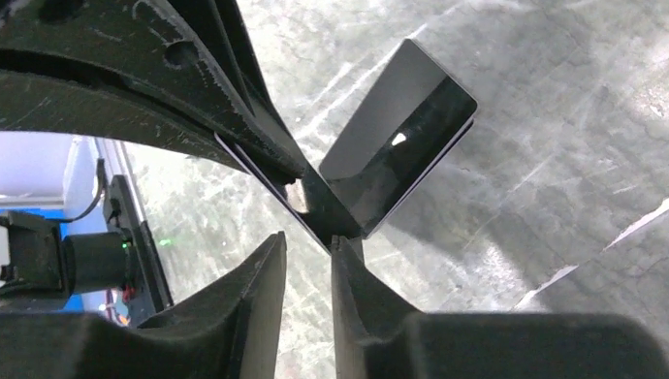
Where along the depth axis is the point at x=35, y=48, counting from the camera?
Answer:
7.1 centimetres
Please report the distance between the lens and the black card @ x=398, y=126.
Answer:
20.7 centimetres
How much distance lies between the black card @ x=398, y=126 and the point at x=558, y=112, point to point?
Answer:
7.1 centimetres
